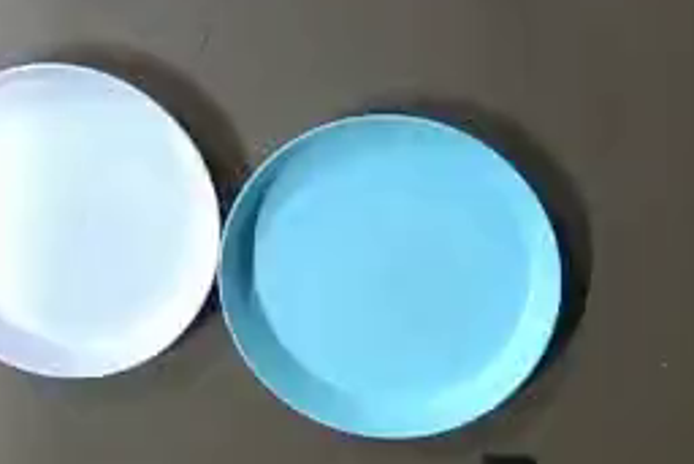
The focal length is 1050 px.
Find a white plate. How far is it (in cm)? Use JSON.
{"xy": [63, 218], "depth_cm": 60.4}
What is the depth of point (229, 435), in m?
0.62
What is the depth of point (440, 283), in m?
0.58
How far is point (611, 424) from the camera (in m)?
0.58
